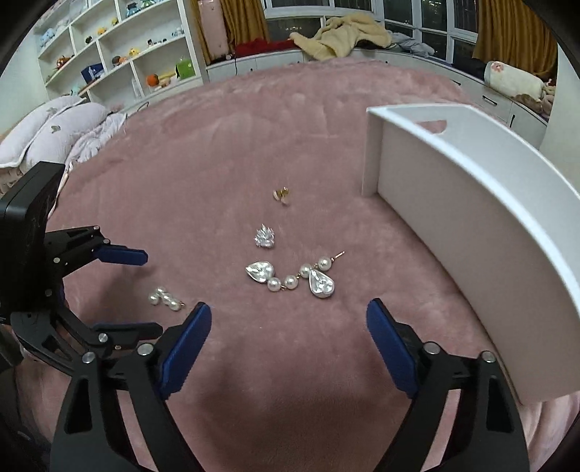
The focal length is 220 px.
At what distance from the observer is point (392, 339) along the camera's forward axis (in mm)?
81

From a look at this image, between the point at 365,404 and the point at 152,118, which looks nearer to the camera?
the point at 365,404

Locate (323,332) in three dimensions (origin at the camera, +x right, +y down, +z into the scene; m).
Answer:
(0.023, 0.065, 0.150)

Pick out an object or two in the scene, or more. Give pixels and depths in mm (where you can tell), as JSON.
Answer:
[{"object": "bolster cushion", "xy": [514, 82]}, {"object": "plush pink blanket", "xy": [225, 153], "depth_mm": 306}, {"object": "beige garment", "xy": [344, 36]}]

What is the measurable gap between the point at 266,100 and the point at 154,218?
326 mm

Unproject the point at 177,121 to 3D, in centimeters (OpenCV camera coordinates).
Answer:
(-26.5, -28.0, 41.8)

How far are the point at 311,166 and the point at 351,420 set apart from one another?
260 millimetres

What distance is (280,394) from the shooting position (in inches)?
4.87

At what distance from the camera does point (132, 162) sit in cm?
35.8

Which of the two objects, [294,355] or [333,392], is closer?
[333,392]

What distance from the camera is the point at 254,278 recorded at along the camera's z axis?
0.187 metres

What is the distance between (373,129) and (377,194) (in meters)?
0.079

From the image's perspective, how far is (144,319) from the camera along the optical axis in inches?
6.98

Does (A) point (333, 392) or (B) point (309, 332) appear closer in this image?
(A) point (333, 392)

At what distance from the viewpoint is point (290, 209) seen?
22.7 cm

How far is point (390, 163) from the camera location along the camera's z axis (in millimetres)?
181

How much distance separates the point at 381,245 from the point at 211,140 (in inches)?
12.52

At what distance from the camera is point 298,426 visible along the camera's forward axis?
0.107 meters
